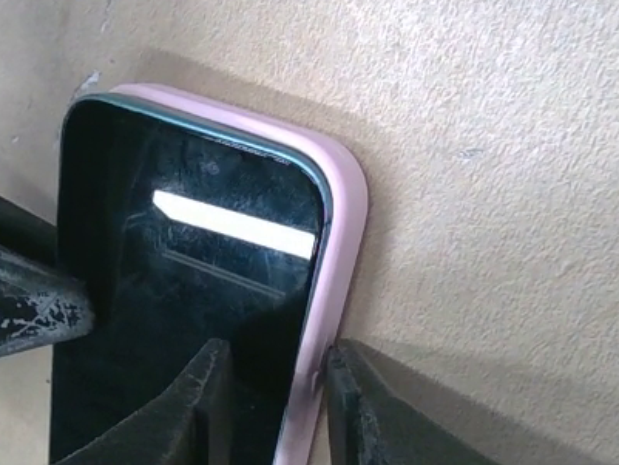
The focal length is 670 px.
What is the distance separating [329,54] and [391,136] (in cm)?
2.2

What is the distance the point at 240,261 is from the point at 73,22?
8.8 cm

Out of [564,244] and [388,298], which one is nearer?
[564,244]

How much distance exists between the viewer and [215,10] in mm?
156

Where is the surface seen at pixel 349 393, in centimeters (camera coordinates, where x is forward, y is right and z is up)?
(10.9, 0.7, -2.7)

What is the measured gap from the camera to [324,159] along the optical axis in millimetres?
134

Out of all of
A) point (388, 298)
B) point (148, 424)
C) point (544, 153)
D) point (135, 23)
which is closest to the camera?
point (148, 424)

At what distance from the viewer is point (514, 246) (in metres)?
0.13

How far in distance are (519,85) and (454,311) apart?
44 mm

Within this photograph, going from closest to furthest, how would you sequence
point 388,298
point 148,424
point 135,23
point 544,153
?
1. point 148,424
2. point 544,153
3. point 388,298
4. point 135,23

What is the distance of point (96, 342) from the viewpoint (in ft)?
0.57

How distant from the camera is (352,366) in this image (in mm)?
124

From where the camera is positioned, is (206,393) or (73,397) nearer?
(206,393)

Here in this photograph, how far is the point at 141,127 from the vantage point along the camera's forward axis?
0.503 feet

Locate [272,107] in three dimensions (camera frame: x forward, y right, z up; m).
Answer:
(0.152, -0.008, 0.028)

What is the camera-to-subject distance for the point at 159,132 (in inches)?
5.94

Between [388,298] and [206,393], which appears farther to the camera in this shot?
[388,298]

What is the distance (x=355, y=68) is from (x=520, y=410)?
0.08 meters

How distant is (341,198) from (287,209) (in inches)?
0.47

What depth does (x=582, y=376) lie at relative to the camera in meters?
0.12

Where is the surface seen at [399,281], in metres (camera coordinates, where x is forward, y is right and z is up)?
(0.141, 0.019, -0.011)

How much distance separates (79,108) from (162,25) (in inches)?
1.13

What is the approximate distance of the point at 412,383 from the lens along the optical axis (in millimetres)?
143
